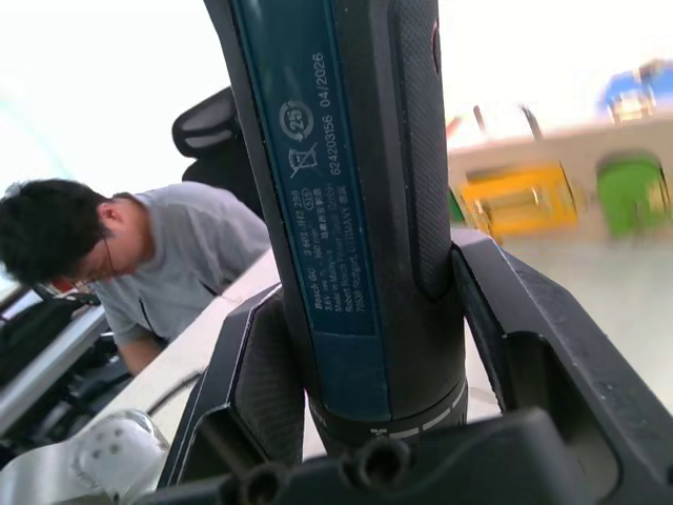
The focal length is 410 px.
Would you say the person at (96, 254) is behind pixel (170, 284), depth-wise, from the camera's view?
No.

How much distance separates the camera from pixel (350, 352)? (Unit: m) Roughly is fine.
Approximately 0.07 metres.

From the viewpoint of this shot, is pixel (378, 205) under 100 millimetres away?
Yes.

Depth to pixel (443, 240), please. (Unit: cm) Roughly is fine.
Approximately 7 centimetres.

